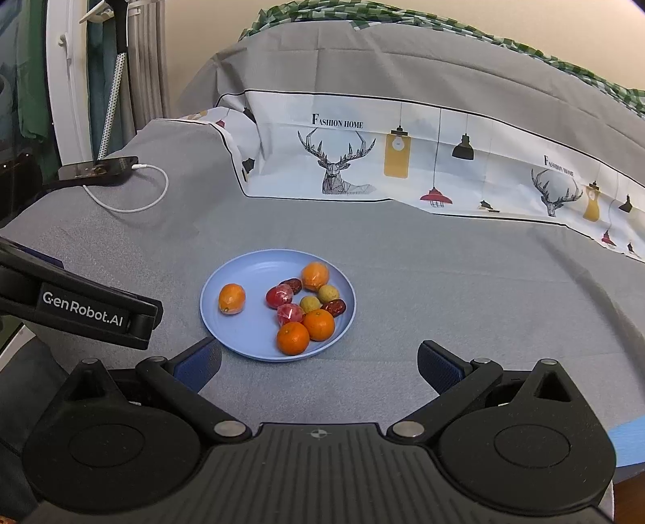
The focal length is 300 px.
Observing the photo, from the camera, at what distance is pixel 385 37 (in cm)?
57.7

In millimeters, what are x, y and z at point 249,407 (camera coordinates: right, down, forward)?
(-73, 146, 272)

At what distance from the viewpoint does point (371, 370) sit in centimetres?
31.6

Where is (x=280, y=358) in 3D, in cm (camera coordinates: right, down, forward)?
(-4.4, 10.1, 30.7)

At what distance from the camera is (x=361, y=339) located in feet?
1.155

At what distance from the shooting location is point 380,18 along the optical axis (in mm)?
587

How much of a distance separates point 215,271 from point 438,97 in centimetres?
62.0

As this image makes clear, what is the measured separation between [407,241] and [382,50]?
1.564 ft

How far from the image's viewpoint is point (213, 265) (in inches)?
16.86

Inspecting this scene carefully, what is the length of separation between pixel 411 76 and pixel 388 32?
0.135 m

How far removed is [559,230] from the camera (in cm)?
56.7

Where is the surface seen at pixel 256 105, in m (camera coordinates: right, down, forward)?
(-0.159, -0.380, 0.657)

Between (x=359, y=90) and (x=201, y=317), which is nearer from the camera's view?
(x=201, y=317)

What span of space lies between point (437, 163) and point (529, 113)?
0.301 metres

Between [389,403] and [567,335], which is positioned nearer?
[389,403]

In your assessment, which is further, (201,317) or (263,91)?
(263,91)

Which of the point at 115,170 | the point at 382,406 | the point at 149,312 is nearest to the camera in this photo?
the point at 149,312

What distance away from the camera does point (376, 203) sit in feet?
2.053

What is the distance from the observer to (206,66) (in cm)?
67.2

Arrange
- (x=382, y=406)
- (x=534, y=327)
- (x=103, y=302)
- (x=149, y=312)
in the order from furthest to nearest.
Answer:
(x=534, y=327)
(x=382, y=406)
(x=149, y=312)
(x=103, y=302)

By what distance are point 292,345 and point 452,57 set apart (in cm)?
72.6

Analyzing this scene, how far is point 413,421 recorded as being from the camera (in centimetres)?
5.8

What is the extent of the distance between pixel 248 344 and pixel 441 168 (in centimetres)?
60.4
